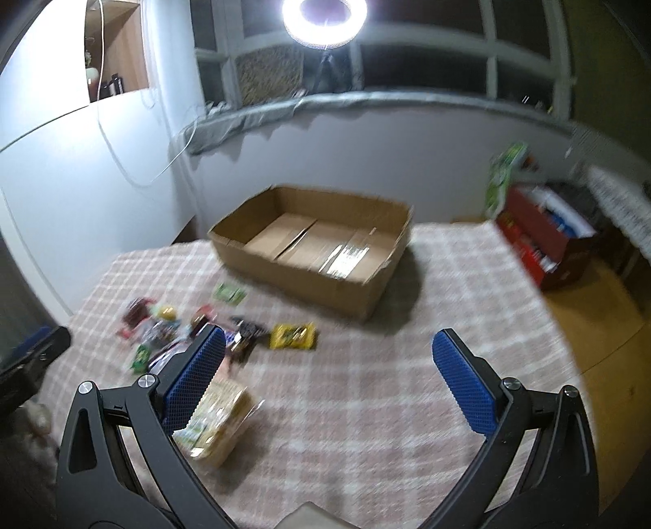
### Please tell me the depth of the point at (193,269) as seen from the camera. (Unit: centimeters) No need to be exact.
38

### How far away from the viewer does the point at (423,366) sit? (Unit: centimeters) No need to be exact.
21

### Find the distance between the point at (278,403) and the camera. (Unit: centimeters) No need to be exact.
20

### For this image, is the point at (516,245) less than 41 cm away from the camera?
No.

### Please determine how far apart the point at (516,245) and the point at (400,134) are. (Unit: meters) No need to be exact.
0.49

